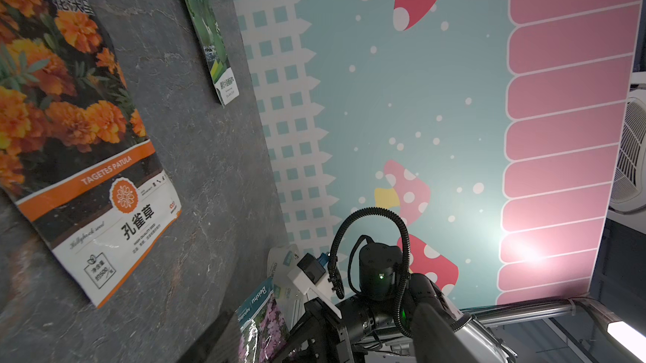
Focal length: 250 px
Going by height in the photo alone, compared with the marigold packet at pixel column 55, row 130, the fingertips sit lower.
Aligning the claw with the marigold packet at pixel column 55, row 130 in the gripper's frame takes 6.0 inches to the left and 1.9 inches up.
